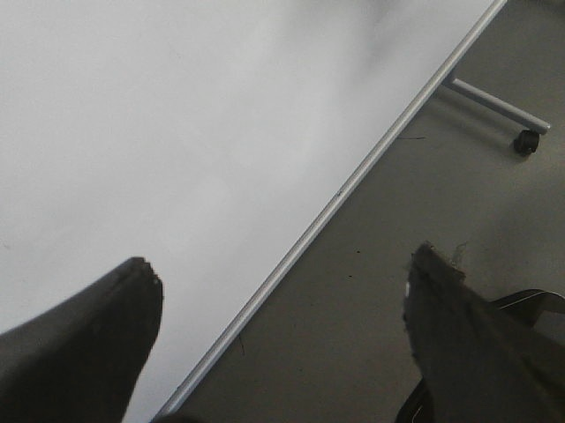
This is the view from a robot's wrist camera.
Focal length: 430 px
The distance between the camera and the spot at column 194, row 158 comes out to 380mm.
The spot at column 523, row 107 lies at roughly 1218mm from the camera.
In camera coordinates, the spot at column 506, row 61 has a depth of 1285mm.
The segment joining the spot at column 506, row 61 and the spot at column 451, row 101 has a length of 208mm.
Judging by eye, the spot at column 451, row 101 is 1266mm from the camera.
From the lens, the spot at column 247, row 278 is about 452mm away.
